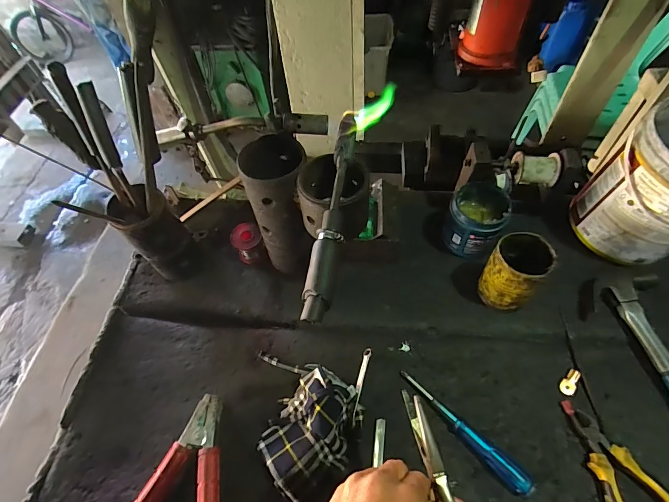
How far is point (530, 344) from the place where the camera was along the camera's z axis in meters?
0.554

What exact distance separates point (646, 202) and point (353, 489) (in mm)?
543

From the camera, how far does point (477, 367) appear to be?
0.536 meters

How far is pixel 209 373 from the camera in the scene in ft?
1.890

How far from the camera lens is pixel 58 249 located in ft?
7.047

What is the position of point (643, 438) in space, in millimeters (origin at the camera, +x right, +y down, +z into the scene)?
(401, 243, 472)

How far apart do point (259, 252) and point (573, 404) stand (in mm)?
533

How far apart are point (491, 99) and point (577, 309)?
2023 mm

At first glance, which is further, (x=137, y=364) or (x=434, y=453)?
(x=137, y=364)

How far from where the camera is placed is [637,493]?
1.443 ft

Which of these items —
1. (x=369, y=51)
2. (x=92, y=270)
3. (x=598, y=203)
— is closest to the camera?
(x=598, y=203)

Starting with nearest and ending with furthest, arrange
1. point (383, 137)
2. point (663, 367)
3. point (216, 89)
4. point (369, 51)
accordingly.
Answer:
point (663, 367)
point (216, 89)
point (369, 51)
point (383, 137)

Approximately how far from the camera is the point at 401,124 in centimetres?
263.0

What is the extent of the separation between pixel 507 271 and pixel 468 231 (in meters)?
0.099

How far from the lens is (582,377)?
51.4cm

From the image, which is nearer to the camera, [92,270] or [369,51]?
[92,270]

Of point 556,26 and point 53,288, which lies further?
point 556,26

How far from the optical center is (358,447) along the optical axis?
0.488m

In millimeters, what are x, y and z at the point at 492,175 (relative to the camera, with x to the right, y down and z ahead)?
(265, -125, 608)

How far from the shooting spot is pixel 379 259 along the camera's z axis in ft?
2.145

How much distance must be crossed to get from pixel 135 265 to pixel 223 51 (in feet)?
5.209

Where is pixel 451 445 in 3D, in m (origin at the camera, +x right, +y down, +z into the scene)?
(0.159, 0.264, 0.494)

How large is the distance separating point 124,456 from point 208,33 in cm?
222.9
